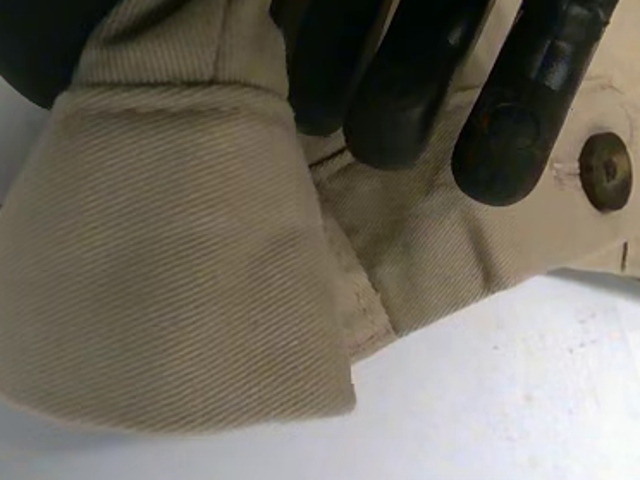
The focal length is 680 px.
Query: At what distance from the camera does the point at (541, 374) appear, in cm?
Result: 20.2 centimeters, roughly.
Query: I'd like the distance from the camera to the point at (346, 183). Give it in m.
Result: Its depth is about 0.163 meters.
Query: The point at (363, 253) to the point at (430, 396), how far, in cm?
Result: Around 4.4 centimeters, point to point.
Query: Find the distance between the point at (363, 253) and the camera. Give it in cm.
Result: That's 15.9 centimeters.
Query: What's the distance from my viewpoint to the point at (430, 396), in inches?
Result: Depth: 6.9 inches.
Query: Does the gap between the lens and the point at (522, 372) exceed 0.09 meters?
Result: yep
